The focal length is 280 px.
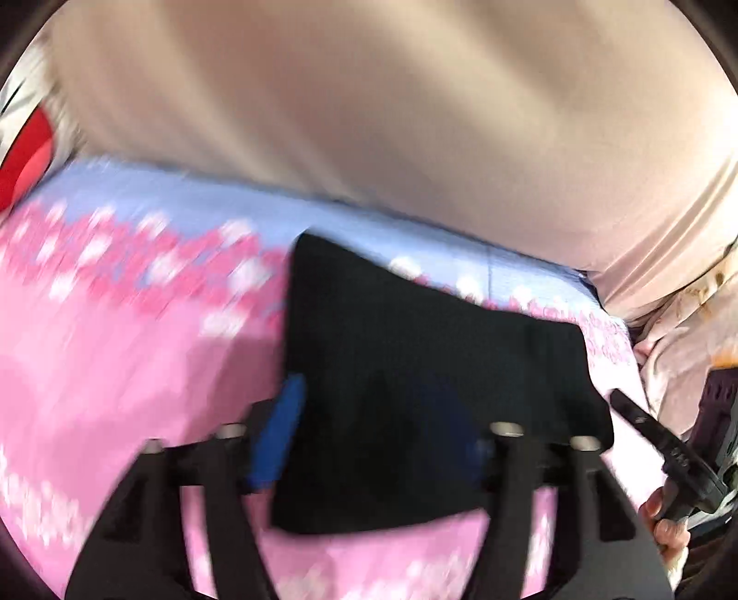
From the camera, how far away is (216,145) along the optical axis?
26.2 cm

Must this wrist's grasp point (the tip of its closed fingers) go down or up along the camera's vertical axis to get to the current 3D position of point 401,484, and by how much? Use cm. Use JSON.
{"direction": "down", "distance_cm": 9.3}

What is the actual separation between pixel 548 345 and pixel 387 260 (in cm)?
21.2

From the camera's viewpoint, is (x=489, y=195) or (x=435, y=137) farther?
(x=489, y=195)

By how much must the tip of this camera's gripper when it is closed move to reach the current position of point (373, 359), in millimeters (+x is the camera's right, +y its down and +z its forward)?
(4, 8, 74)

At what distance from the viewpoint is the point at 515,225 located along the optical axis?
317mm

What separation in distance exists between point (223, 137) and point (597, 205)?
455mm

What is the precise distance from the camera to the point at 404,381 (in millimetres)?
205

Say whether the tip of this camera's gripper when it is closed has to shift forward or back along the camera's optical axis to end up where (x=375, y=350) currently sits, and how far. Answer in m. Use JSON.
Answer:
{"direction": "forward", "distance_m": 0.078}

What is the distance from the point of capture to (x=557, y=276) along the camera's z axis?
457 mm

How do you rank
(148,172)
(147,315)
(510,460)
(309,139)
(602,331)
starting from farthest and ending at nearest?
(602,331) → (148,172) → (309,139) → (147,315) → (510,460)

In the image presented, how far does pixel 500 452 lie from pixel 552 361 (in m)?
0.24

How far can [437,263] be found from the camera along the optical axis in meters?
0.36

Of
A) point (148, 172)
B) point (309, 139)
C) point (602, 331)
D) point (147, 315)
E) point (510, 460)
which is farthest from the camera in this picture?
point (602, 331)

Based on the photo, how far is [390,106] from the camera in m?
0.20

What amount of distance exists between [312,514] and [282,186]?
0.35 metres

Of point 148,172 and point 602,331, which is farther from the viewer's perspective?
point 602,331

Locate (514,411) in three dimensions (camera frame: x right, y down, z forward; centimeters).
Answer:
(13.4, 10.2, 22.1)

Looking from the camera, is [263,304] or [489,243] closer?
[263,304]

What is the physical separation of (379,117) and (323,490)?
290mm

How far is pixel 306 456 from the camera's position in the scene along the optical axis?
6.50 inches

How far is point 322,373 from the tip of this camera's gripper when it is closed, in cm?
7.2

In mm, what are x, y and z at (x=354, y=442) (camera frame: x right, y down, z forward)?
(-9, 96, 176)

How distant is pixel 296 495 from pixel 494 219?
348 millimetres

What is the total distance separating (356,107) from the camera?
0.20 m

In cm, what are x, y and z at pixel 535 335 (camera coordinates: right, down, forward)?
(18.2, 3.8, 26.8)

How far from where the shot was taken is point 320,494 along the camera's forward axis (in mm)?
152
